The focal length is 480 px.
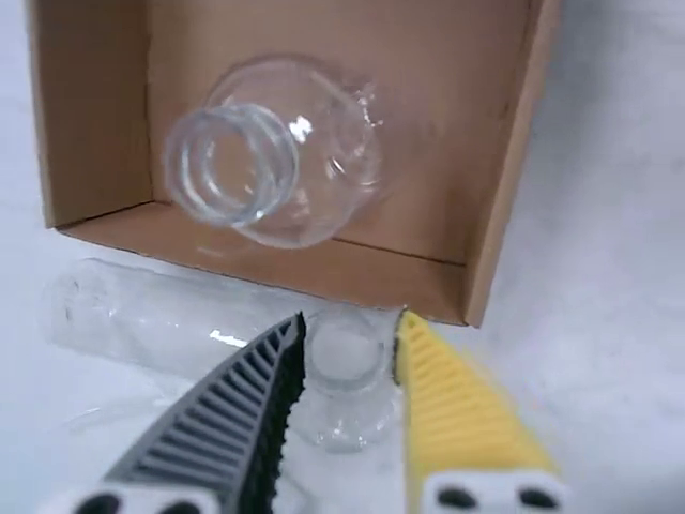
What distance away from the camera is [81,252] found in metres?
0.25

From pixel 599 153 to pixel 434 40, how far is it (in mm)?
70

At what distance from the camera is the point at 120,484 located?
0.08m

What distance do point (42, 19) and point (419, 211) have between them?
0.15m

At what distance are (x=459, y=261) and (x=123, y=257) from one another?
162 millimetres

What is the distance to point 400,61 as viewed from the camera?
0.588ft

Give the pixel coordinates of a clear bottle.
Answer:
(151, 315)

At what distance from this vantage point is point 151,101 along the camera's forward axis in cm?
21.2

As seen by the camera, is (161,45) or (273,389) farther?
(161,45)

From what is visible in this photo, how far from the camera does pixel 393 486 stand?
0.23 meters

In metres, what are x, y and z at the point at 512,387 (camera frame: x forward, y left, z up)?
(0.198, -0.069, -0.053)

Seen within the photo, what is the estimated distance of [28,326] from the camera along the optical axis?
270 millimetres

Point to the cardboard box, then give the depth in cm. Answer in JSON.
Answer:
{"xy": [504, 193], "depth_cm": 13.3}

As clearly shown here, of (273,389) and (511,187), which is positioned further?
(511,187)

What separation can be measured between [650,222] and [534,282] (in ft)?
0.14

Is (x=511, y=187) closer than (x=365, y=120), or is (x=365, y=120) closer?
(x=511, y=187)

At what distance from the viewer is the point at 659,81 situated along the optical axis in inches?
6.20

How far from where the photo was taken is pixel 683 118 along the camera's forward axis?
0.519 ft

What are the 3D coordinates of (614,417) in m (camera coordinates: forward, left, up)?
(0.189, -0.106, -0.062)
